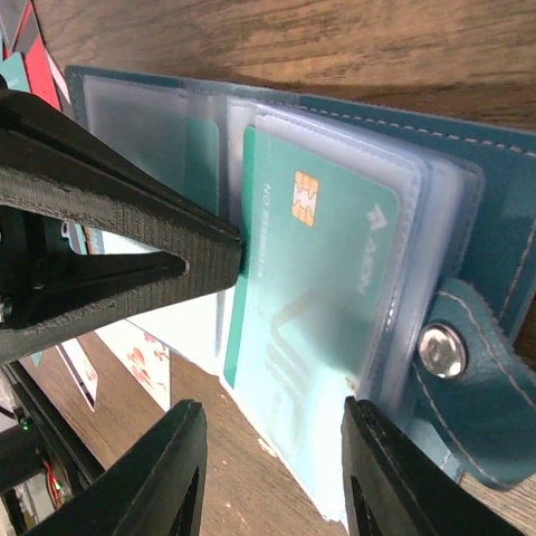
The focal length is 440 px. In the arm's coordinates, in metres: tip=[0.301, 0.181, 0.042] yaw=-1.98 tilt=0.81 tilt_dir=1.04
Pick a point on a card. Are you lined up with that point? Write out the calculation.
Card: pixel (82, 369)
Where the gripper would land, going straight down: (322, 394)
Offset right in the picture ≈ -0.236 m
Offset up in the picture ≈ -0.112 m (measured parallel to the ground, though from here the point appears above the landing spot)
Picture right, in the arm's axes = (cos(yaw), sin(yaw)) = (cos(-1.98), sin(-1.98)) = (-0.398, -0.917)
Picture up, in the arm's axes = (-sin(yaw), cos(yaw)) = (0.917, -0.398)
Move = offset right · picture right + offset up · picture up = -0.236 · (-0.398, -0.917) + (-0.112) · (0.917, -0.398) = (-0.009, 0.261) m
Goal = tip + move = (0.301, 0.181) + (-0.009, 0.261) = (0.292, 0.442) m
Length of the move = √((-0.009)² + 0.261²) = 0.261 m
Lined up (within 0.02 m)? 0.261 ≥ 0.02, so no
